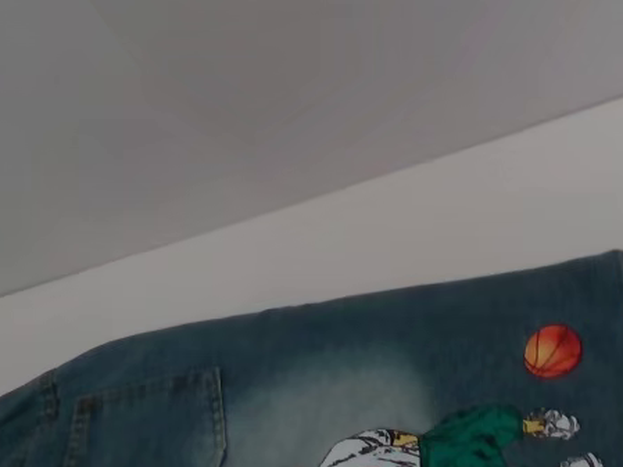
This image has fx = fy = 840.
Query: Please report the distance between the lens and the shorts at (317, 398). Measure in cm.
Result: 44.2 centimetres.
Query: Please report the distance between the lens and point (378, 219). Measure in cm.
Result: 53.4 centimetres.
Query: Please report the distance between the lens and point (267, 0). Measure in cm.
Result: 46.1 centimetres.
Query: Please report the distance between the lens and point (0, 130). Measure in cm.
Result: 58.6 centimetres.
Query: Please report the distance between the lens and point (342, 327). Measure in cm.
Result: 46.6 centimetres.
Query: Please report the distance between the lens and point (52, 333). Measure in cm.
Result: 66.7 centimetres.
